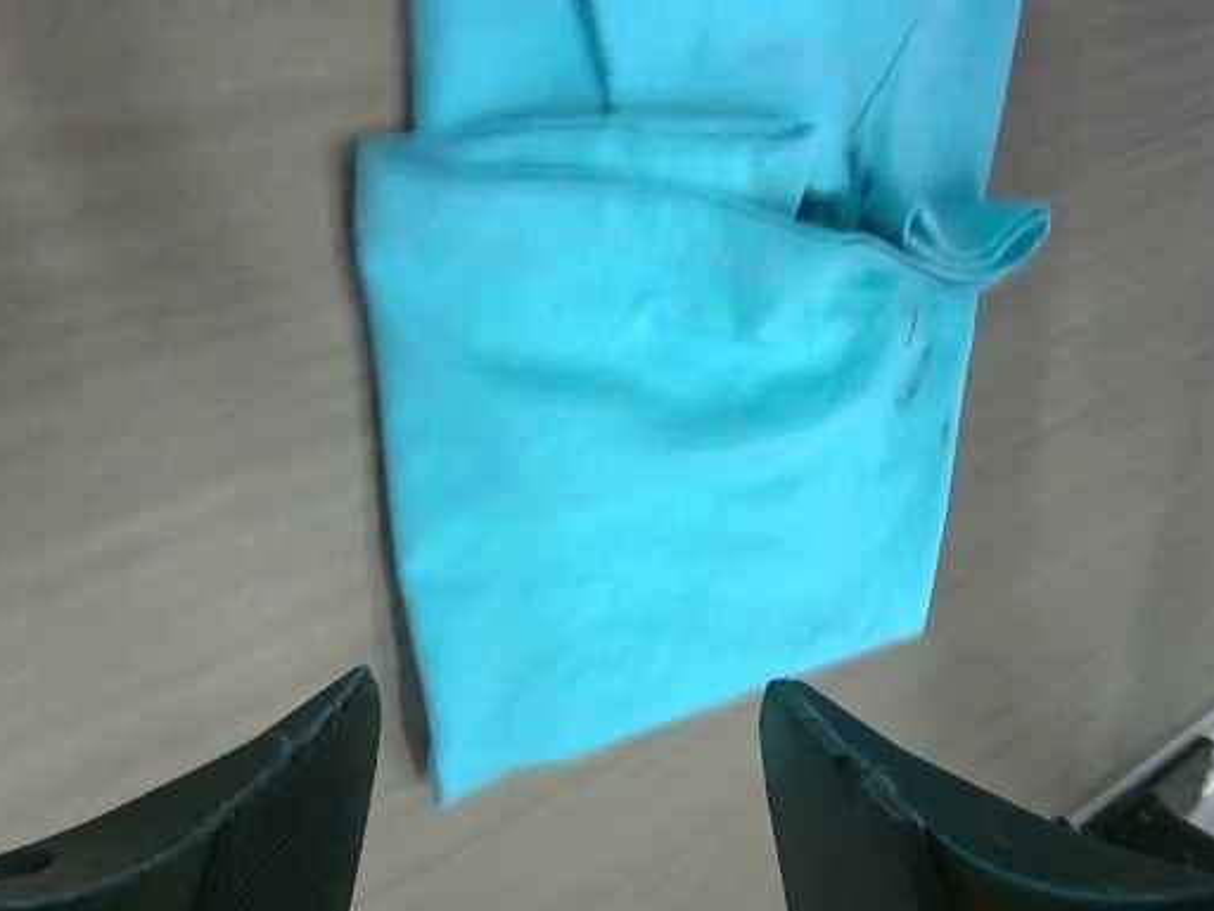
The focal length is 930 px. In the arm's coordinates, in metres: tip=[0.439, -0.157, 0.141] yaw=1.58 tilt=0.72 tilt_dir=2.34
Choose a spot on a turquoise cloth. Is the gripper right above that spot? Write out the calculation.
Turquoise cloth: pixel (681, 243)
Where the gripper would land: (328, 487)
Gap right in the image ≈ 0.107 m
Gap up in the image ≈ 0.058 m
Image right, in the arm's axes = (cos(yaw), sin(yaw)) = (cos(1.58), sin(1.58)) = (-0.009, 1.000)
Image up, in the arm's axes = (-sin(yaw), cos(yaw)) = (-1.000, -0.009)
Move = gap right × image right + gap up × image up = 0.107 × (-0.009, 1.000) + 0.058 × (-1.000, -0.009) = (-0.059, 0.106) m
New position = tip + move = (0.439, -0.157) + (-0.059, 0.106) = (0.380, -0.051) m
Distance to move = √((-0.059)² + 0.106²) = 0.121 m
Lined up (within 0.02 m)? 0.121 ≥ 0.02, so no
